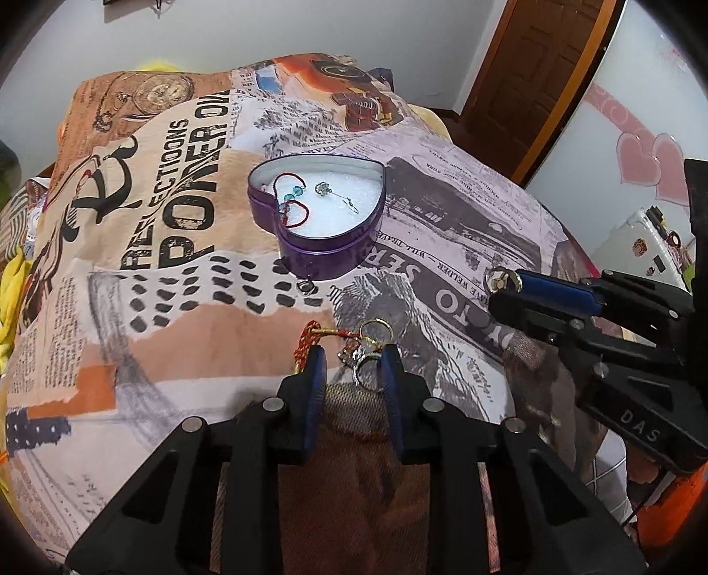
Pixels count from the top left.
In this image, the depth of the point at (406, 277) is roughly 0.169 meters.
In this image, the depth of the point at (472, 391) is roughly 0.129 meters.
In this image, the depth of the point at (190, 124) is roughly 0.221 meters.
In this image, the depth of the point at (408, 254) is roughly 0.180 meters.
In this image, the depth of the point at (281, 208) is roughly 0.167 meters.
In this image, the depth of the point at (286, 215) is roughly 0.165 meters.
